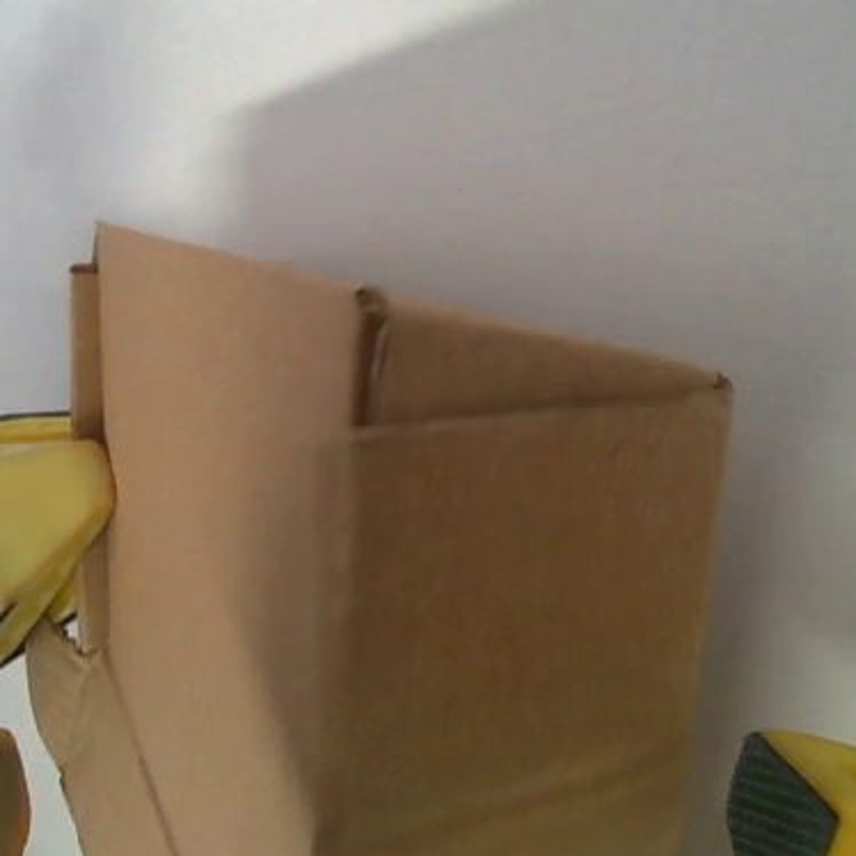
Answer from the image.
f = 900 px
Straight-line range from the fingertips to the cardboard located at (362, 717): 1.2 centimeters.
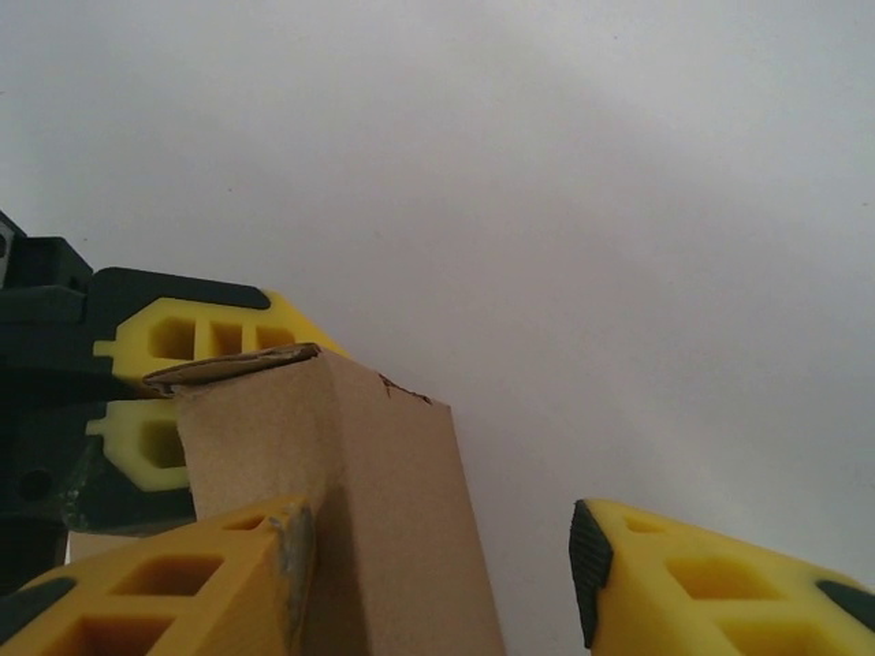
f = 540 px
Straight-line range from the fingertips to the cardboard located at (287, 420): 3.5 centimeters.
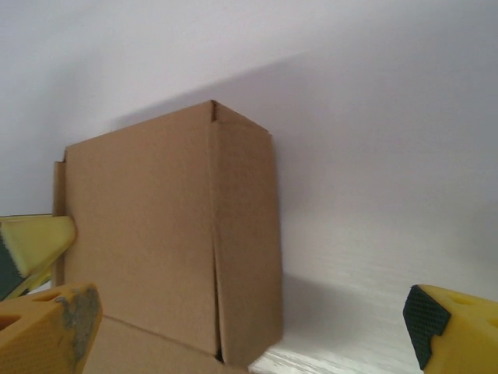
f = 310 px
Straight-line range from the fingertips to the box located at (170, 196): 6.8 centimeters.
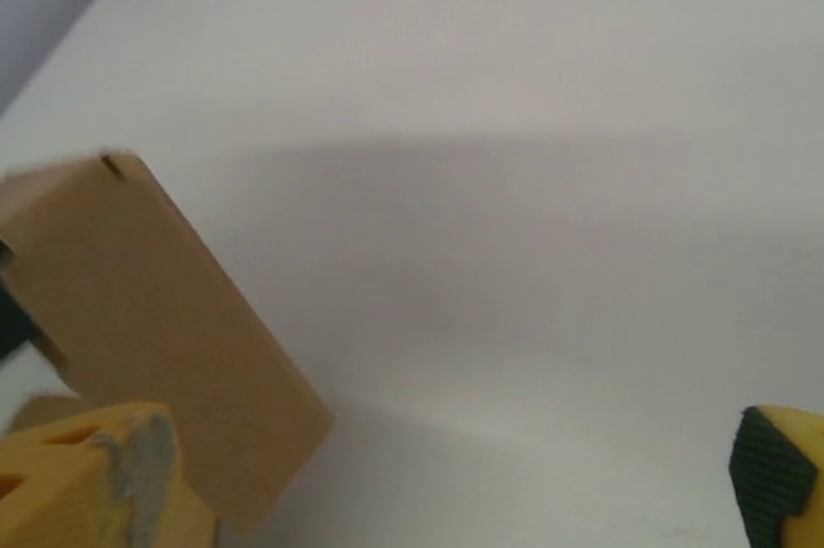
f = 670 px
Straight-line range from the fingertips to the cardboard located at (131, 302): 13.0 centimeters.
